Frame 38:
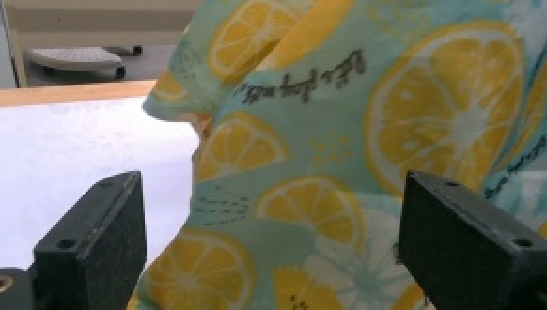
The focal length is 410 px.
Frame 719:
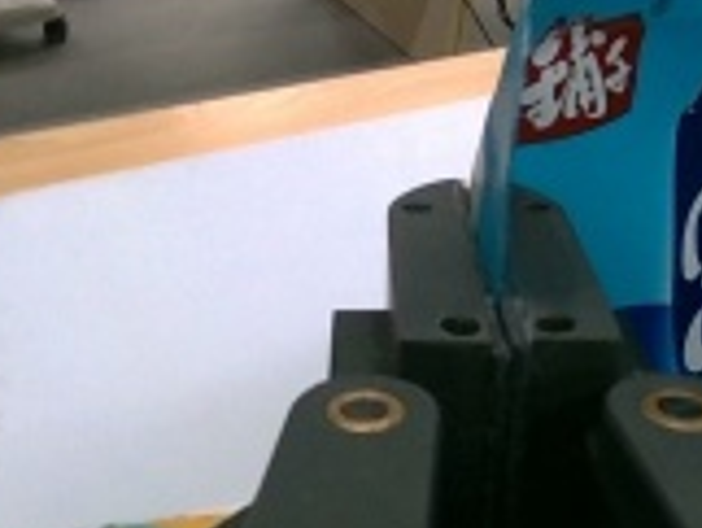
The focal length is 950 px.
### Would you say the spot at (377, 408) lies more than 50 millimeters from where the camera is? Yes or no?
yes

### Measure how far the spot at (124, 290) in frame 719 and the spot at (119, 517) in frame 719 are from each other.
130 millimeters

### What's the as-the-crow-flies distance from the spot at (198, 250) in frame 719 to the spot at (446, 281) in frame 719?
394 millimeters

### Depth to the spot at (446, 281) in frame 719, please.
92 millimeters

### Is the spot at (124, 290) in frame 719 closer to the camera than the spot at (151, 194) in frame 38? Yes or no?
no

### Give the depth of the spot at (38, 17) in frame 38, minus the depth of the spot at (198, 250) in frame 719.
818 millimeters

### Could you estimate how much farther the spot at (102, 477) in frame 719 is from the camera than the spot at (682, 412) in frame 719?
289 millimeters

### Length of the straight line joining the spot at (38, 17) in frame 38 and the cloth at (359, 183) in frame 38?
1488 millimeters

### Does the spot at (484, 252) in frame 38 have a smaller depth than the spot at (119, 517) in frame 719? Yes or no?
yes

